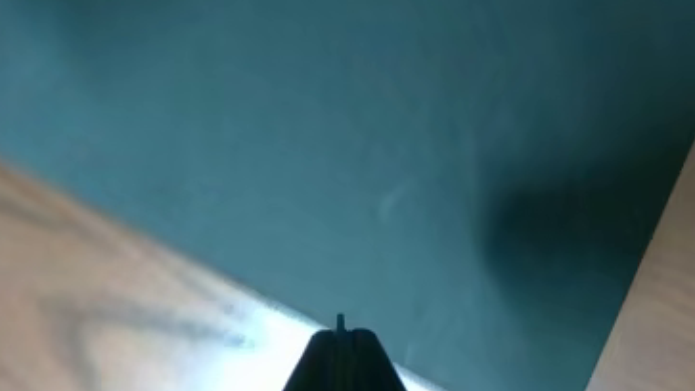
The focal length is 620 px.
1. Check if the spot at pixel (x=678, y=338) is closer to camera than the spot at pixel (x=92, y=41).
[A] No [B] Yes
[A] No
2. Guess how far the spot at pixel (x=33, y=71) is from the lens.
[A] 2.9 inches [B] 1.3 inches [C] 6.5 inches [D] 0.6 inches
[C] 6.5 inches
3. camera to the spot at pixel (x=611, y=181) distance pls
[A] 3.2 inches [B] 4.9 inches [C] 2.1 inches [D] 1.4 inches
[B] 4.9 inches
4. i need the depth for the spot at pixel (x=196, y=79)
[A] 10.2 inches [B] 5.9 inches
[B] 5.9 inches
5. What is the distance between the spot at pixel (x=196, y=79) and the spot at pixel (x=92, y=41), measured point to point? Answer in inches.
1.3 inches.
